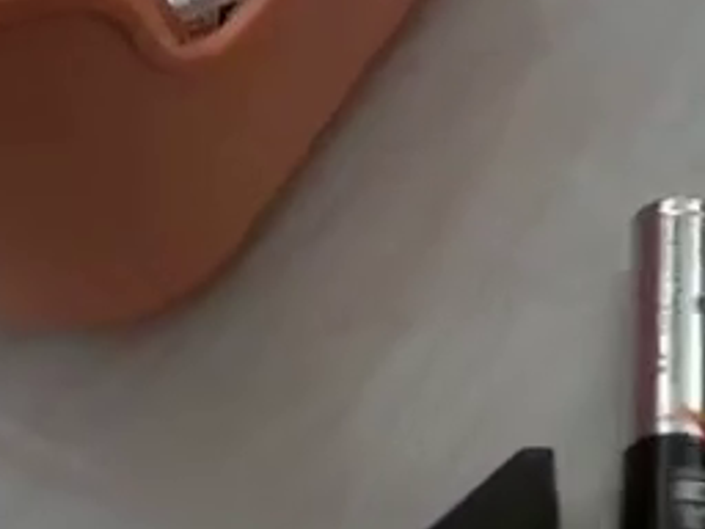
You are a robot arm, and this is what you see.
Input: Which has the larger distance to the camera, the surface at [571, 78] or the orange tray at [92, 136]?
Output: surface at [571, 78]
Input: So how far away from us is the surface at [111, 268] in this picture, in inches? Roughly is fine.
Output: 5
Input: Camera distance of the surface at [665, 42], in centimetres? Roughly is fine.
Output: 14
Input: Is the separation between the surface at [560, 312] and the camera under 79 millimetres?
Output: no
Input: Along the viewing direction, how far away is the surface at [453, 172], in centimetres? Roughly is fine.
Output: 14
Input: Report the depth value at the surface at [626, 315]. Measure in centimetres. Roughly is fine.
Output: 12
